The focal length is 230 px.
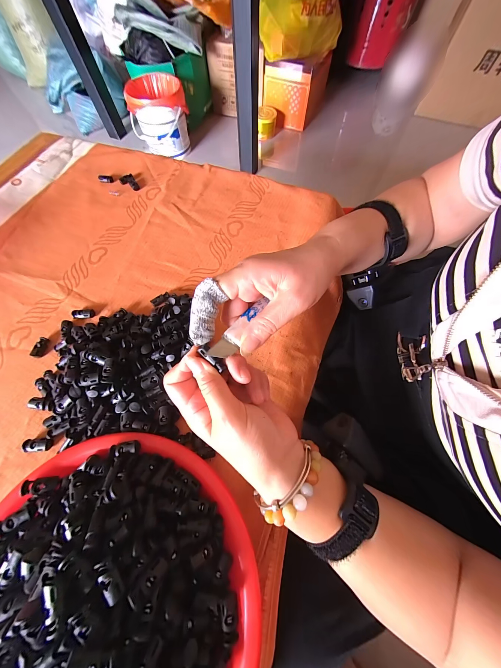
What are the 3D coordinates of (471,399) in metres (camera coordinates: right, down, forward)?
(0.152, 0.045, 0.156)

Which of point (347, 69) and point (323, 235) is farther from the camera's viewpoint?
point (347, 69)

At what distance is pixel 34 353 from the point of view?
0.959ft

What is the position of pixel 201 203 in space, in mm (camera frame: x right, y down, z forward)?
(-89, -237, 410)

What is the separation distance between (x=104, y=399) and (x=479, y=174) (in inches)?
16.60

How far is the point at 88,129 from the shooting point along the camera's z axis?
4.380ft

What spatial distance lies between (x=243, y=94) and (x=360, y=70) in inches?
40.38

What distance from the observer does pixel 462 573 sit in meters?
0.182

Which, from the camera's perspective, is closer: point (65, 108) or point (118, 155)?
point (118, 155)

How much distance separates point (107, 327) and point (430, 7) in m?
2.477

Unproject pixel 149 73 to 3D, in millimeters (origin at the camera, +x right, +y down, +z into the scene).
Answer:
(-479, -1233, 1071)

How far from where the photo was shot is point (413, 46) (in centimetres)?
143.6

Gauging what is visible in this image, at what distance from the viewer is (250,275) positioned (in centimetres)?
17.3

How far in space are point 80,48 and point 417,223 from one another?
5.493 feet

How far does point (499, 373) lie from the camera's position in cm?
14.4

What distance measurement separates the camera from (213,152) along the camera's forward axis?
4.802 feet

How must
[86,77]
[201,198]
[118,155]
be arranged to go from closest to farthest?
[201,198] → [118,155] → [86,77]

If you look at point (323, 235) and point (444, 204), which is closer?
point (323, 235)

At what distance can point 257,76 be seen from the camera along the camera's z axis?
108.2 cm

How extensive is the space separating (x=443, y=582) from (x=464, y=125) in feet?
7.443

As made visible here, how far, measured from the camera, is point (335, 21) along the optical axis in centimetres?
114.8

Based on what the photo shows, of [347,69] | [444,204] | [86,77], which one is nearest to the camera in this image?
[444,204]

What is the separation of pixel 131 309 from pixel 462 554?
1.454ft
